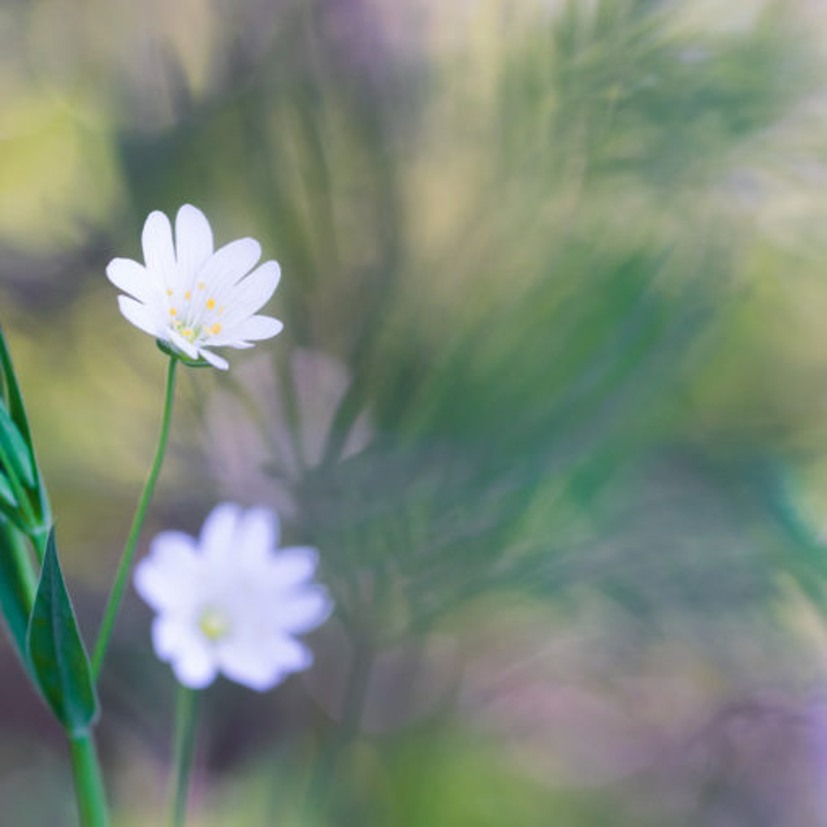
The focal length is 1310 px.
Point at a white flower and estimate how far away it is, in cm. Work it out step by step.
Location: (232, 600)
Endpoints: (151, 548), (312, 655)
Apparent size = sqrt((312 - 151)^2 + (655 - 548)^2) = 193 px
Real size ≈ 2.6 cm
Depth = focal length * real size / apparent size = 1310 * 2.6 / 193 = 17.6 cm
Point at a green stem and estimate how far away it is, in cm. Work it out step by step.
Location: (135, 526)
Endpoints: (96, 678), (177, 360)
Apparent size = sqrt((177 - 96)^2 + (678 - 360)^2) = 328 px
Real size ≈ 3.4 cm
Depth = focal length * real size / apparent size = 1310 * 3.4 / 328 = 13.6 cm
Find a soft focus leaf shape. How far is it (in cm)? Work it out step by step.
Location: (60, 649)
Endpoints: (49, 534), (75, 733)
Apparent size = sqrt((75 - 49)^2 + (733 - 534)^2) = 201 px
Real size ≈ 2.2 cm
Depth = focal length * real size / apparent size = 1310 * 2.2 / 201 = 14.3 cm
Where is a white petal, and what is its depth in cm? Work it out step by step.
Location: (167, 569)
Endpoints: (153, 607), (182, 534)
Apparent size = sqrt((182 - 153)^2 + (607 - 534)^2) = 79 px
Real size ≈ 1.0 cm
Depth = focal length * real size / apparent size = 1310 * 1.0 / 79 = 16.6 cm
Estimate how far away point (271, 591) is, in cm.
18.0
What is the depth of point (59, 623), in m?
0.136
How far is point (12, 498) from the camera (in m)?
0.140
